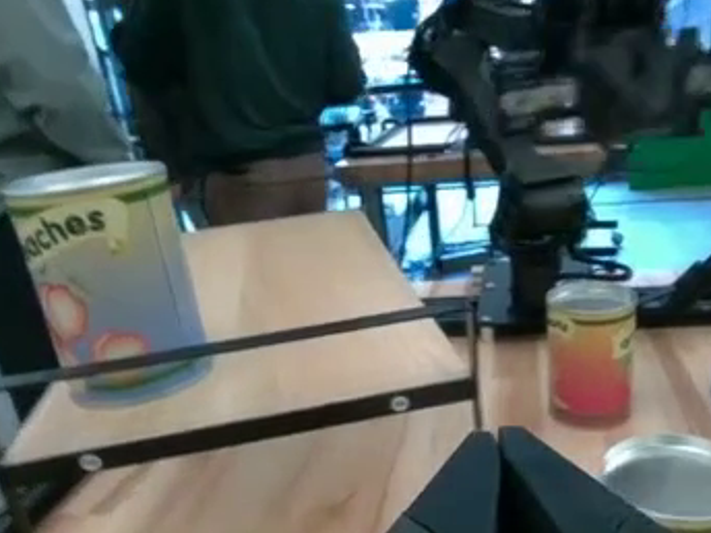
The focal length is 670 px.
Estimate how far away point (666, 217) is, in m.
3.444
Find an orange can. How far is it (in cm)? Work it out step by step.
Pixel: (592, 304)
Endpoints: (591, 281), (591, 420)
Size in the image = 420 - 281 = 139 px
Actual size ≈ 10.6 cm
Distance from the camera = focal length · actual size / size in the image = 670 · 10.6 / 139 = 51.1 cm
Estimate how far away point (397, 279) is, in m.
0.439
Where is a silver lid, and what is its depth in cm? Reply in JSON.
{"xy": [674, 476], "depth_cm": 30.7}
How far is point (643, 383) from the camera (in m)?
0.581
